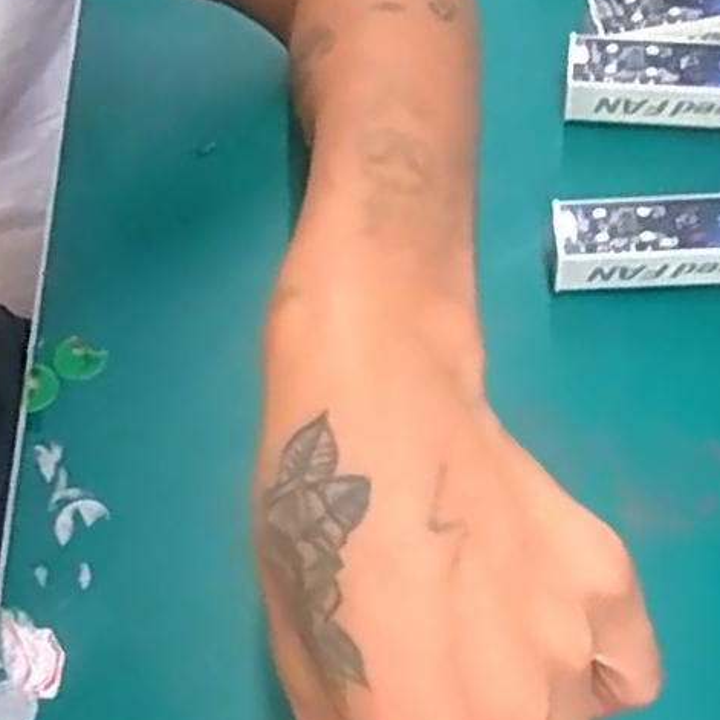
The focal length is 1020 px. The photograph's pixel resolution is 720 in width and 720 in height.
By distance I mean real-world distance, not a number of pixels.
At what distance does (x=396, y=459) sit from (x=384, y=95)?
12.7 centimetres

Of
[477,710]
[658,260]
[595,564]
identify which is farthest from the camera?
[658,260]

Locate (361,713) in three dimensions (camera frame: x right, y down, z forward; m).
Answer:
(0.000, 0.076, 0.221)

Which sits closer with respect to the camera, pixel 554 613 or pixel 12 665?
pixel 554 613

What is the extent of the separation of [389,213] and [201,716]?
0.175 m

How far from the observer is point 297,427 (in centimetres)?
24.0

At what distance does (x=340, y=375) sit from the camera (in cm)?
23.8

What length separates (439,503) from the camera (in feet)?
0.759

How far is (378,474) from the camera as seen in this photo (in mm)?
231

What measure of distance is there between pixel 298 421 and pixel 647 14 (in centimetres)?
28.3

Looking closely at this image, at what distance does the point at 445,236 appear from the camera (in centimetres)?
27.8

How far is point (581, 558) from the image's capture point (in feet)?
0.796

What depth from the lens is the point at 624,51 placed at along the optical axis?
41.3 centimetres

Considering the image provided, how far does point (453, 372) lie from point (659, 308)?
0.182m

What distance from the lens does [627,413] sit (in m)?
0.382

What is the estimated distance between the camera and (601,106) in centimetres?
42.3

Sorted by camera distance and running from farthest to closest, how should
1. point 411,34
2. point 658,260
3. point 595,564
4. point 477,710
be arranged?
point 658,260 → point 411,34 → point 595,564 → point 477,710

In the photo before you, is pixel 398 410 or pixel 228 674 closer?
pixel 398 410

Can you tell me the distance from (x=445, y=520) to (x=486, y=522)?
1.0 cm

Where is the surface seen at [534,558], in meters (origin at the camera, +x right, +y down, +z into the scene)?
(0.040, 0.046, 0.236)

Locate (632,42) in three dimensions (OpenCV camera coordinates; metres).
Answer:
(0.113, -0.132, 0.416)

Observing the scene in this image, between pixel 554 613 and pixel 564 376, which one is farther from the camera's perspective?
pixel 564 376

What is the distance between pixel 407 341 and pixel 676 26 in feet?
0.831
